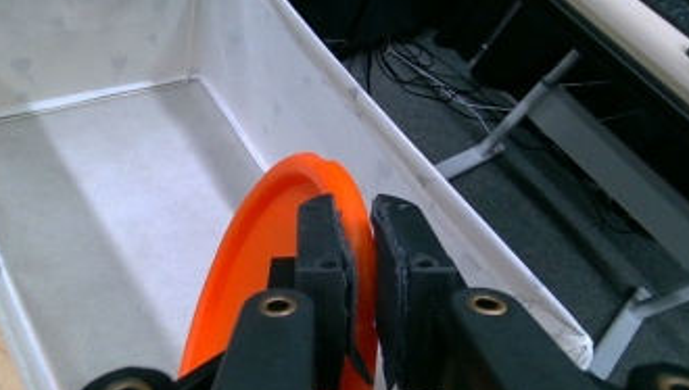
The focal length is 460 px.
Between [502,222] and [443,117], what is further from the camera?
[443,117]

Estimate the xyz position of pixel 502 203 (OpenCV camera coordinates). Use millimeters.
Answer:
(583, 31, 1720)

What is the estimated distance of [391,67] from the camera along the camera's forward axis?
6.453 ft

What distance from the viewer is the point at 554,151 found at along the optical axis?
1.987 metres

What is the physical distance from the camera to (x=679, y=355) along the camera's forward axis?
159.3 centimetres

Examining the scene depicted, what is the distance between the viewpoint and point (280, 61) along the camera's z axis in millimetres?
435

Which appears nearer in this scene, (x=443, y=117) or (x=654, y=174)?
(x=654, y=174)

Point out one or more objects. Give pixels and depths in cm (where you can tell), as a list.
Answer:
- plate [243, 263]
- bin [86, 209]: 41.1 cm

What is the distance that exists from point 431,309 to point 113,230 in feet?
1.318

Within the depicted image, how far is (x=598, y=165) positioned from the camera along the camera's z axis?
1531mm

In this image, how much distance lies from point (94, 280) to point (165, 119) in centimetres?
20.1

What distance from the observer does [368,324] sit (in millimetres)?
94

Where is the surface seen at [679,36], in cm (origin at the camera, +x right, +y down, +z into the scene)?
(75.7, -35.9, 106.9)

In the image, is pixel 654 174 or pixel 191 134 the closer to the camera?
pixel 191 134

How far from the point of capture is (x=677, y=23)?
1.117 m

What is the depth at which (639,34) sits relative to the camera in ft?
3.218

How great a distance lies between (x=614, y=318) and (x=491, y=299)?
179.9 centimetres

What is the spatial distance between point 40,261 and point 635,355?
1730 mm
